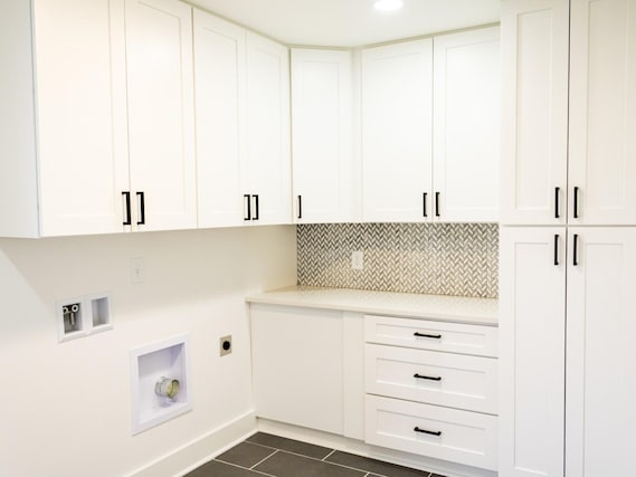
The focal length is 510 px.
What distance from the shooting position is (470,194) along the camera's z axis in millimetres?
2843

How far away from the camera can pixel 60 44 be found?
1874 millimetres

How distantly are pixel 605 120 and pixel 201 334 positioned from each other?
7.55 ft

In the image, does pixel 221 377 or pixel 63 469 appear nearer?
pixel 63 469

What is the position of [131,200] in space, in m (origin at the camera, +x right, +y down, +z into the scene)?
(-0.78, -0.16, 2.16)

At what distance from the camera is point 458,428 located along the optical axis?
2.65m

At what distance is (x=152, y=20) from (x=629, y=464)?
2.82 m

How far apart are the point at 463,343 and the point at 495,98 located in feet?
4.30

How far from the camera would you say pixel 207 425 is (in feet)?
9.78

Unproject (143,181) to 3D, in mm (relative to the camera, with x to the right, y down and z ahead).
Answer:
(-753, -246, 2227)

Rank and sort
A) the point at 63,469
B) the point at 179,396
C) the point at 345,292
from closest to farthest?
1. the point at 63,469
2. the point at 179,396
3. the point at 345,292

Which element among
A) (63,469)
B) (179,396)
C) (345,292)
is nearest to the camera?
(63,469)

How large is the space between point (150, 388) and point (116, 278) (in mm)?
641

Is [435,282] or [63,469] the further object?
[435,282]

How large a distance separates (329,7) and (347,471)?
7.94 feet

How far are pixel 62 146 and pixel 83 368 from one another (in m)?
1.00

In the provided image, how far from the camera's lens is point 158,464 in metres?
2.65

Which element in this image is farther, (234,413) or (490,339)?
(234,413)

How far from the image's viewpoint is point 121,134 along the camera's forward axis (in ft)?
6.93

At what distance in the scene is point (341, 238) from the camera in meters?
3.62

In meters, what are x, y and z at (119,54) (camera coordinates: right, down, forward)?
(-0.81, -0.75, 2.10)

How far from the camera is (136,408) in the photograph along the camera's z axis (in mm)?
2528

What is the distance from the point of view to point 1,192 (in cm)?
194
